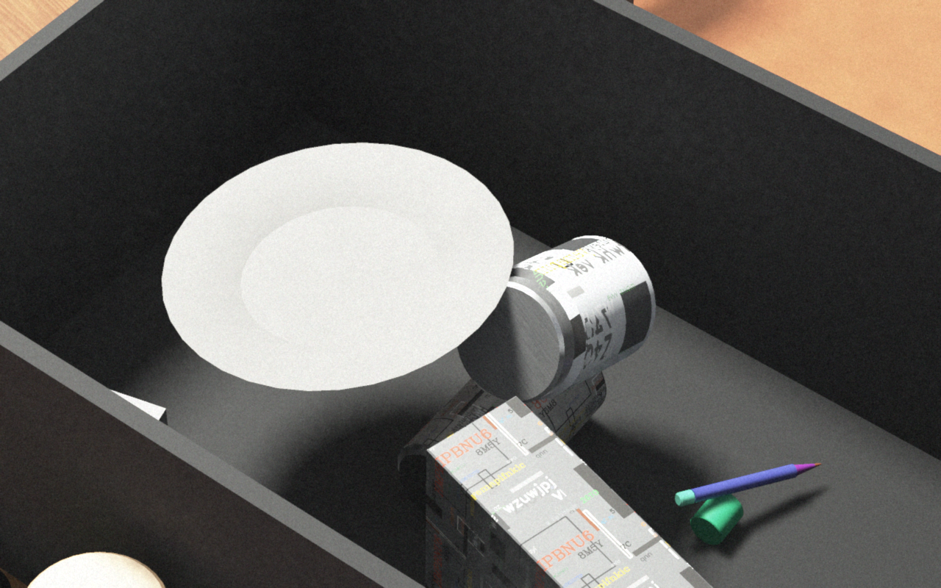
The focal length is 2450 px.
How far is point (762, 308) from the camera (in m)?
1.460
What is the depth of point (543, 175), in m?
1.512
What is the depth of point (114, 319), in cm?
150.6
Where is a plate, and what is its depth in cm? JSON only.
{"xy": [337, 267], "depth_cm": 134.0}
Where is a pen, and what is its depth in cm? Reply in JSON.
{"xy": [741, 483], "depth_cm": 139.6}
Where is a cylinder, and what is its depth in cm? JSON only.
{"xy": [717, 519], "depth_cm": 138.7}
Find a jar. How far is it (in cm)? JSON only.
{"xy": [562, 320], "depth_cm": 129.7}
